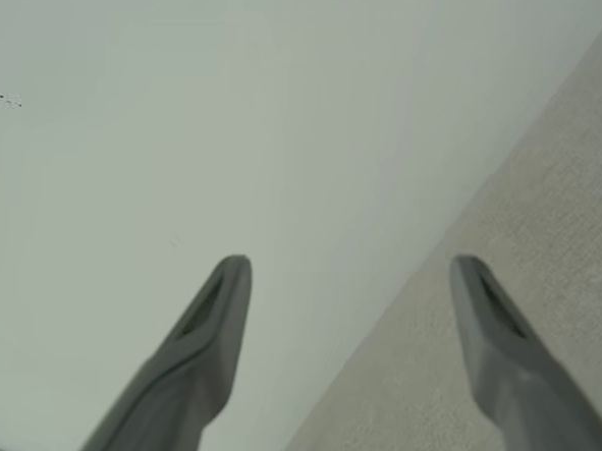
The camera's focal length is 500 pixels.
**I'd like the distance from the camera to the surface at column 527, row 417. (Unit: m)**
0.07

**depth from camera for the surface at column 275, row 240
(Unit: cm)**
71

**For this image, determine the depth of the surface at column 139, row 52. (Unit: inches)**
24

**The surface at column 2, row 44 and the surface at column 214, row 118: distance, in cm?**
27

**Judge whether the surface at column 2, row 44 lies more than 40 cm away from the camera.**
Yes

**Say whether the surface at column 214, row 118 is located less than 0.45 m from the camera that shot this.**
No

